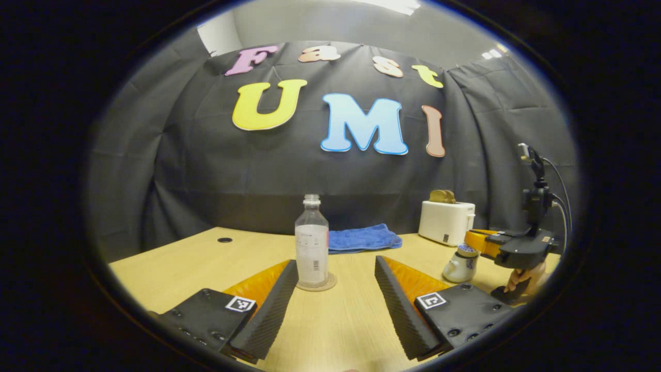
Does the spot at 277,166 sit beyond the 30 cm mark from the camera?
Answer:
Yep.
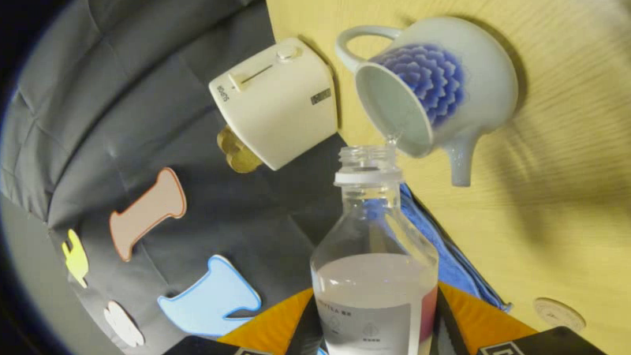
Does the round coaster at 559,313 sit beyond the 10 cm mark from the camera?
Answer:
Yep.
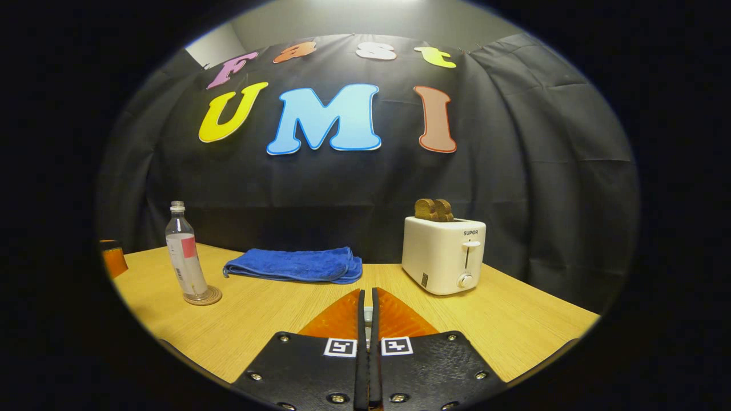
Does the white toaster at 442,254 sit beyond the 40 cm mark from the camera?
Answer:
Nope.
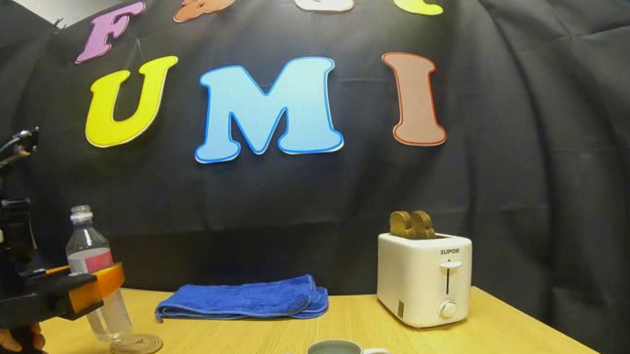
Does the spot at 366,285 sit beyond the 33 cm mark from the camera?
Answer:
Yep.
